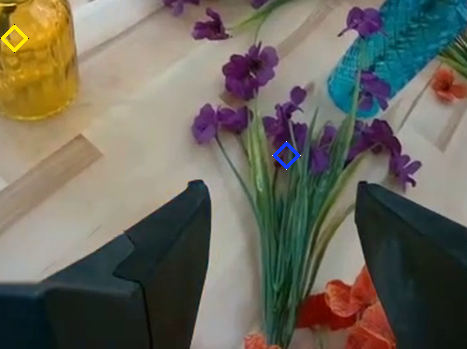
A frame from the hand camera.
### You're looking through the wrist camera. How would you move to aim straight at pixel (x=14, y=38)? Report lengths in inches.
5.3 to the left / 1.1 up

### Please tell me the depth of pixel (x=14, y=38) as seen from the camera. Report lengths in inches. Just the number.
8.3

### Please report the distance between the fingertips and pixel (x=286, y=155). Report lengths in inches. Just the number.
7.6

